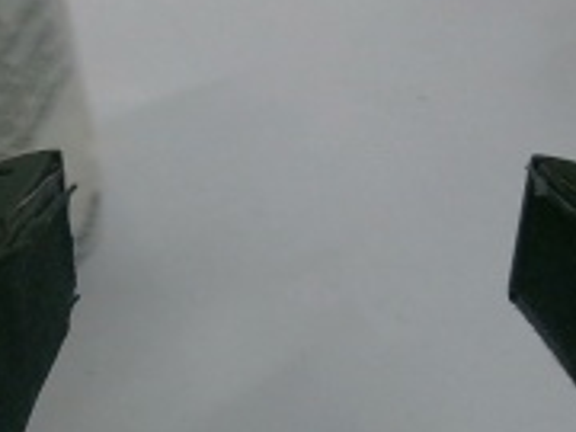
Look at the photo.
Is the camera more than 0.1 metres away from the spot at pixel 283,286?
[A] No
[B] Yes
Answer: B
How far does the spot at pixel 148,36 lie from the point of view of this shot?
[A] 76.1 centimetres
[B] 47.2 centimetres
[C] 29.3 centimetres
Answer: C
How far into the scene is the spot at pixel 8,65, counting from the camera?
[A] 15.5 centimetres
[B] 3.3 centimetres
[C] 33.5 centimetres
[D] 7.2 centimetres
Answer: A
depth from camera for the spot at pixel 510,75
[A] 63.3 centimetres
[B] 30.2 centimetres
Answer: B
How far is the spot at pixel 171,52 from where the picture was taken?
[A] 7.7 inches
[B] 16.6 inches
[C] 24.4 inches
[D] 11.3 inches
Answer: D
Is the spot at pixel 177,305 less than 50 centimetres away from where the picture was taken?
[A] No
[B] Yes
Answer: B
